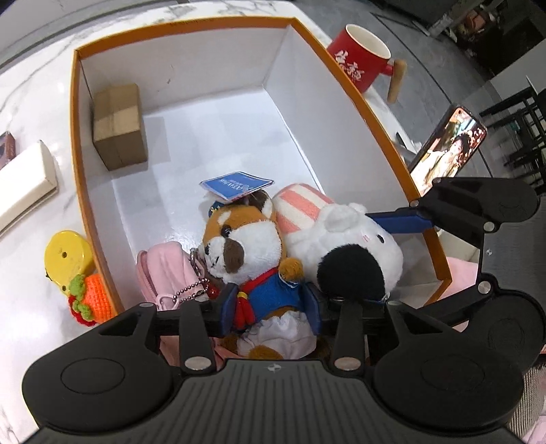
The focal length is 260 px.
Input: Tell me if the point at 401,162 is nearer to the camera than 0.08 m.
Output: Nope.
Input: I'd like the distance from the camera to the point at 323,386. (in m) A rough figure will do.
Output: 0.05 m.
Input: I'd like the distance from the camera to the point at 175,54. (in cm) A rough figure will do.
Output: 18 cm.
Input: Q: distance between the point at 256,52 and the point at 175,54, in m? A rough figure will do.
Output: 0.09 m.
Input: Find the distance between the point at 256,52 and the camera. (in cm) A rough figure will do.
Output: 22 cm.
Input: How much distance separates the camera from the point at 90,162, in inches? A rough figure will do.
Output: 6 in.
